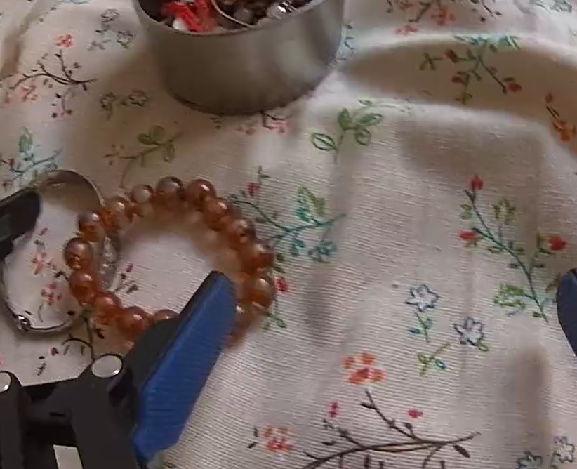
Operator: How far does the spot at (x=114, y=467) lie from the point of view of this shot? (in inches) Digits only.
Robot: 2.3
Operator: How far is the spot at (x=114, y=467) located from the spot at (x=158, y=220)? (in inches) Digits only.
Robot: 4.3
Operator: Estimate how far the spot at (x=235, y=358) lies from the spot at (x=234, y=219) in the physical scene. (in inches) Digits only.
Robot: 1.9
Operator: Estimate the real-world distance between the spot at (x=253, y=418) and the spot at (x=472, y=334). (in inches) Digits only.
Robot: 2.7
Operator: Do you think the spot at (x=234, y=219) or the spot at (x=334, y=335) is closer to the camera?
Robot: spot at (x=334, y=335)
